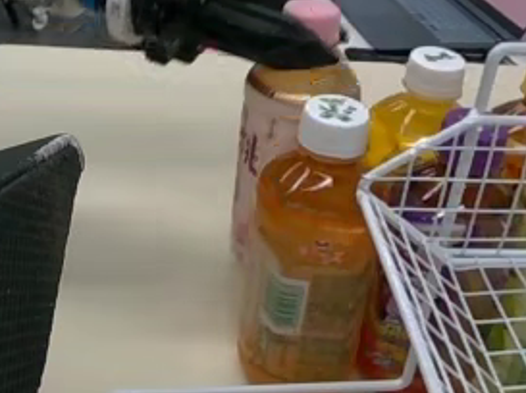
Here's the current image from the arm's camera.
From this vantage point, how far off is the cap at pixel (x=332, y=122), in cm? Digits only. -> 33.1
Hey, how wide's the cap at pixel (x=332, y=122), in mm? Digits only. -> 31
